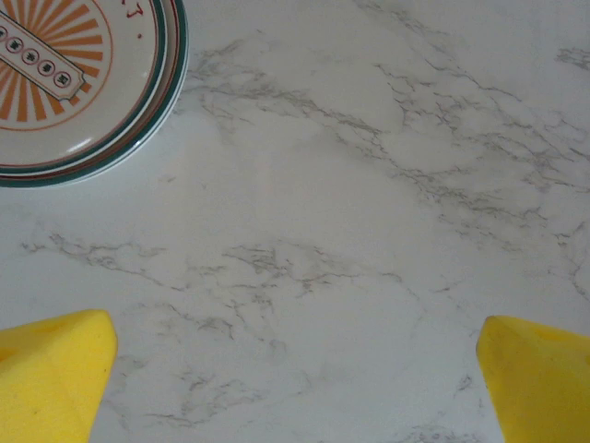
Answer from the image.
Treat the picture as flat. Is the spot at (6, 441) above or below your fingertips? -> Below
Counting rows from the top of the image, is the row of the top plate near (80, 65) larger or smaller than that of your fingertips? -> Smaller
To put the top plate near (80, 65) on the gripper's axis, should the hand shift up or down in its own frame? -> Up
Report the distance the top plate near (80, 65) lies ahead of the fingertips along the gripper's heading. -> Approx. 191 millimeters
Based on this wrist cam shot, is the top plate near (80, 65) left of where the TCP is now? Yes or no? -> Yes
